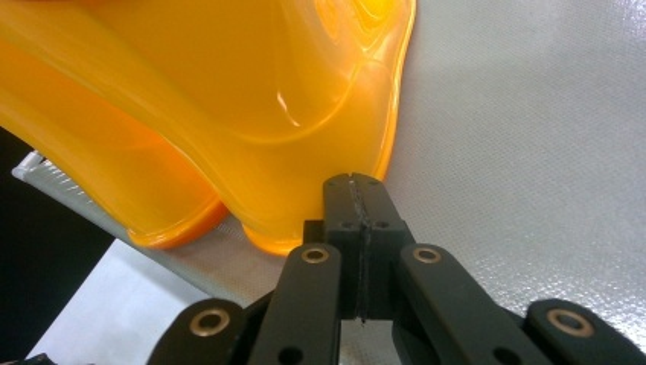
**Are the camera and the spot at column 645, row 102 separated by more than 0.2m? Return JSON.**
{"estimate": false}

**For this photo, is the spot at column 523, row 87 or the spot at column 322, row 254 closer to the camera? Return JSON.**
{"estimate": "spot at column 322, row 254"}

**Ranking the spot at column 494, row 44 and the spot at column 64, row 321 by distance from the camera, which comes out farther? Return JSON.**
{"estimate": "spot at column 64, row 321"}

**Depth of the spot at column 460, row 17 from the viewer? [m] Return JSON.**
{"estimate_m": 0.172}

